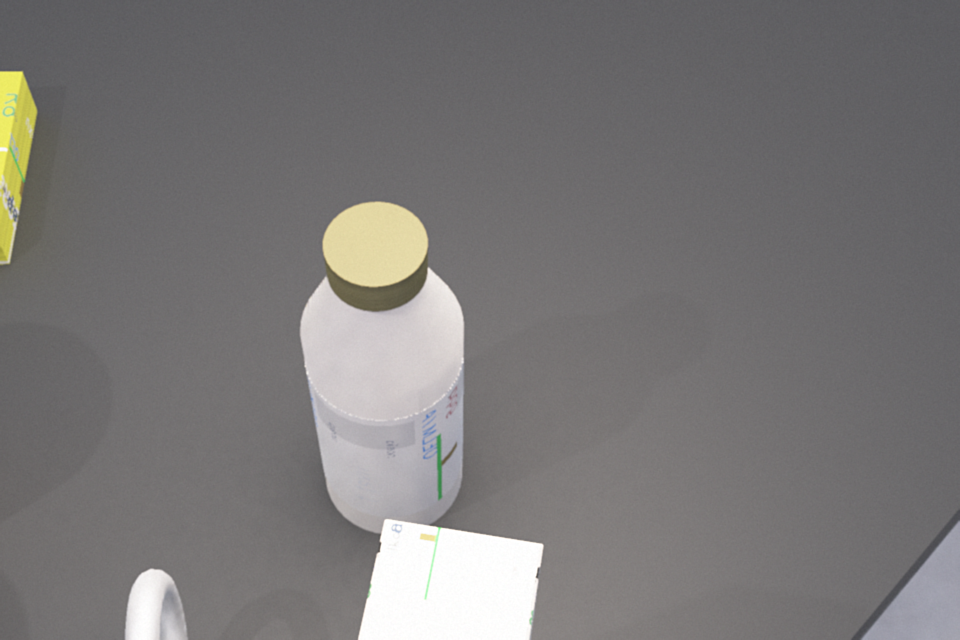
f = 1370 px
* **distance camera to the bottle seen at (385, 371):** 41 cm.
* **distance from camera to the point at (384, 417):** 43 cm.
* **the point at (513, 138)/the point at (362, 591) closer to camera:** The point at (362, 591).
